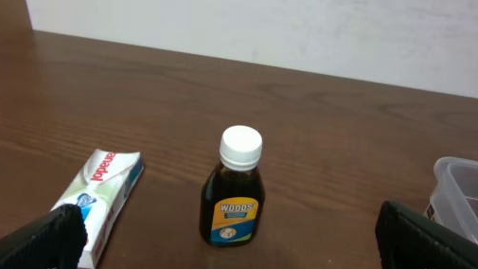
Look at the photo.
Input: For alignment with the bottle at (233, 195), what lateral step should the arm take? Reply in plain English.
Output: From here, 7mm right.
Input: Gripper needs to go left or right to reach the white cap at (241, 137)? Reply in plain English.
Output: Easy: right.
Input: What advance is still needed to bring the fingertips level with the white toothpaste box at (100, 188)? Reply in plain English.
Output: About 143mm.
Input: Determine if the white toothpaste box at (100, 188) is positioned left of the end effector.
Output: yes
Input: Does the end effector need a leftward or rightward shift to align with the container at (477, 199)? Reply in plain English.
Output: I'm going with right.
Input: Is the white cap at (241, 137) still farther away than 80mm along the line the tool tip is pointing?
Output: yes
